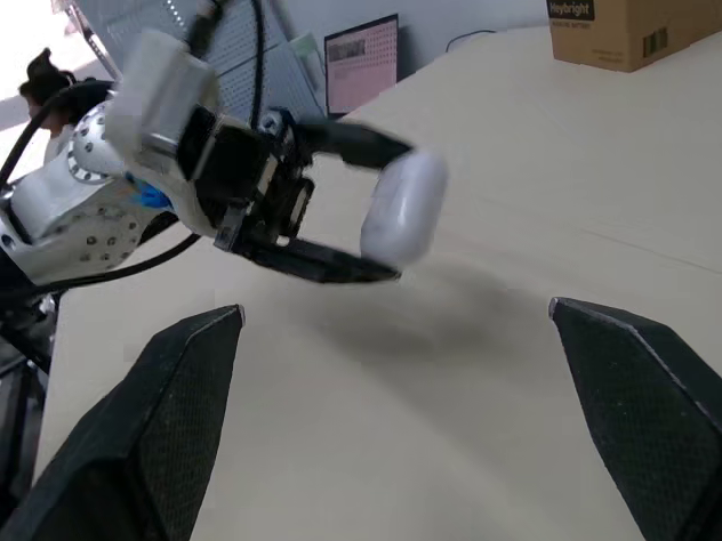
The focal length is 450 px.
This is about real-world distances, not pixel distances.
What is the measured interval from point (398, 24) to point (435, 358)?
2.930 feet

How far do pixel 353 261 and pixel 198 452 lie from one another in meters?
0.139

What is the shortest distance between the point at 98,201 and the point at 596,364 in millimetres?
266

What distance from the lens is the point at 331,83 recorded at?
1182 millimetres

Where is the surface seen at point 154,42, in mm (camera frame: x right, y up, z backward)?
(-77, 85, -166)

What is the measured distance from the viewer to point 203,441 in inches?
2.98

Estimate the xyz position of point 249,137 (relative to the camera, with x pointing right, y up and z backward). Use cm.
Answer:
(-5.1, 6.1, -20.6)

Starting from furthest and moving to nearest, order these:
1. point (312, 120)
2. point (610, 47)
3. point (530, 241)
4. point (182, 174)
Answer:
point (610, 47) → point (530, 241) → point (312, 120) → point (182, 174)

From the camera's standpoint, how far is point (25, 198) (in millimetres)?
255

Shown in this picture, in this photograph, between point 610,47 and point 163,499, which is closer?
point 163,499

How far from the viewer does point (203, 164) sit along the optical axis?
0.196 m

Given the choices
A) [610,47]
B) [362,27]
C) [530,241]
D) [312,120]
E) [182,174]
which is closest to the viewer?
[182,174]

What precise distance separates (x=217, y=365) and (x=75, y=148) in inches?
8.90

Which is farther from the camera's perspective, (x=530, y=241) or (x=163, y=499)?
(x=530, y=241)

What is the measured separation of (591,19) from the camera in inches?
18.36

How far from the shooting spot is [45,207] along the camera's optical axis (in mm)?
252

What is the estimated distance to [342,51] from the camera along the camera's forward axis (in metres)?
1.112

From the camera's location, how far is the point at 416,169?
7.93 inches

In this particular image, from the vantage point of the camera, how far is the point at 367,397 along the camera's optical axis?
0.841ft

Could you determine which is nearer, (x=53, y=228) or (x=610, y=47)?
(x=53, y=228)

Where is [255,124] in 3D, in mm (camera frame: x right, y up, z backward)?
(-57, 78, -241)

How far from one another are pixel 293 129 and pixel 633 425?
0.669 feet

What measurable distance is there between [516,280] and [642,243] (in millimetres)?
75
